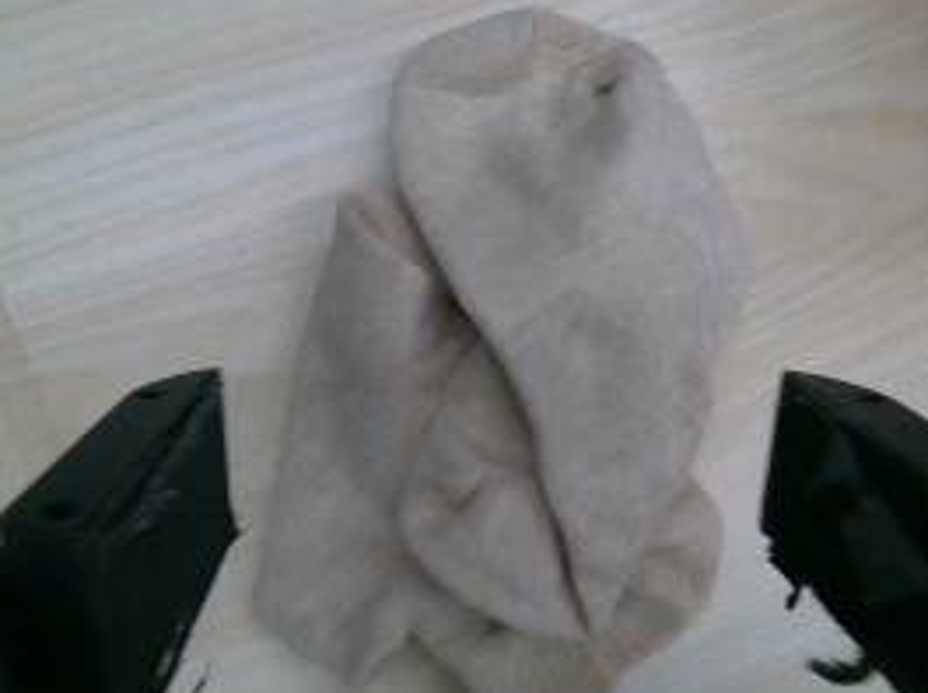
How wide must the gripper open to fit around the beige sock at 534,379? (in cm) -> Maybe 9.6cm.
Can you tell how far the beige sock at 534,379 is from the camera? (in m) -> It's about 0.168m away.
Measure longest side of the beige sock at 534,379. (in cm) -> It measures roughly 16.4cm.
